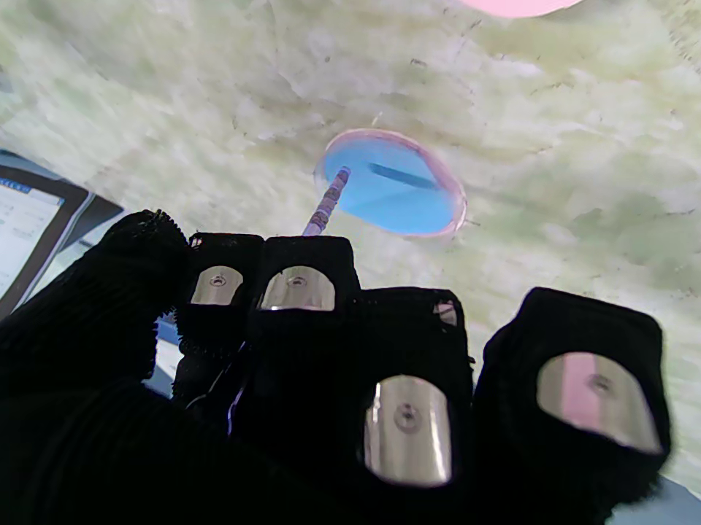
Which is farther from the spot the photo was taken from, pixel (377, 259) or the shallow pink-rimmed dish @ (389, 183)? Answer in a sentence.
Checking pixel (377, 259) against the shallow pink-rimmed dish @ (389, 183), the farther from the camera turns out to be pixel (377, 259).

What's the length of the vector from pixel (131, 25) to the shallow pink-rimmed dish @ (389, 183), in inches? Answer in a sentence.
The actual distance between pixel (131, 25) and the shallow pink-rimmed dish @ (389, 183) is close to 7.0 inches.

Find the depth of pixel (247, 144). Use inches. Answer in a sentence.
The depth of pixel (247, 144) is 10.6 inches.

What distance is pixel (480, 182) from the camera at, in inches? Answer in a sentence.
Along the camera's viewing axis, pixel (480, 182) is 8.1 inches out.

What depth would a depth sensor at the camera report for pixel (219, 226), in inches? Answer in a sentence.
Relative to the camera, pixel (219, 226) sits at a depth of 17.0 inches.

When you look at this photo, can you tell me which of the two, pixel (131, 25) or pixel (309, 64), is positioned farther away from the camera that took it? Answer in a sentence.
Of pixel (131, 25) and pixel (309, 64), the more remote from the camera is pixel (131, 25).

